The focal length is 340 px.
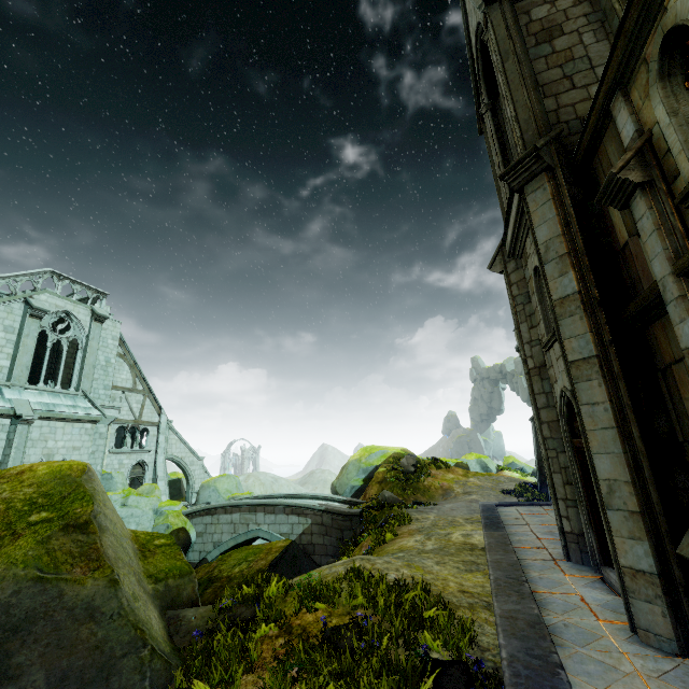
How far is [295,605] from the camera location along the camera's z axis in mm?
6195

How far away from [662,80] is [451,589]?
30.7 ft

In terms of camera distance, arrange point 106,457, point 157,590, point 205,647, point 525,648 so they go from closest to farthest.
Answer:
1. point 525,648
2. point 205,647
3. point 157,590
4. point 106,457

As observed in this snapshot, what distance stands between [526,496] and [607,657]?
16458mm

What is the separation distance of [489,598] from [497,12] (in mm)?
14092

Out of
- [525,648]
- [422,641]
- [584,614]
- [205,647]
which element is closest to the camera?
[525,648]

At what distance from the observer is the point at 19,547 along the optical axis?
17.9 feet

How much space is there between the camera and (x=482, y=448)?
73.8 metres

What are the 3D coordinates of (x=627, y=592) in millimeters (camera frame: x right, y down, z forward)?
(4307, 3782, 5250)

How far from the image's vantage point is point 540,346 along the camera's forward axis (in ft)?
31.3

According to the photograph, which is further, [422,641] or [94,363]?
[94,363]

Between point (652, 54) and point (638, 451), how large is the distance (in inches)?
224

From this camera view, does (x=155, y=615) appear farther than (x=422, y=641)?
Yes

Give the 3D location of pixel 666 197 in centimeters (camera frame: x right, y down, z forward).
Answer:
(446, -203, 477)

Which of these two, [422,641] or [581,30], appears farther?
[581,30]

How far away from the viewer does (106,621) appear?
203 inches

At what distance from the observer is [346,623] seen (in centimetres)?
545

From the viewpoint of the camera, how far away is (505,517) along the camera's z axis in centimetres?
1395

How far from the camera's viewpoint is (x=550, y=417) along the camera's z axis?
914 centimetres

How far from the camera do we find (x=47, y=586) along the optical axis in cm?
510

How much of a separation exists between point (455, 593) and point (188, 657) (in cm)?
503

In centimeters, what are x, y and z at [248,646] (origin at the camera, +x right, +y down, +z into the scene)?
(-149, 467, 533)

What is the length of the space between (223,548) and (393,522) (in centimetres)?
1094
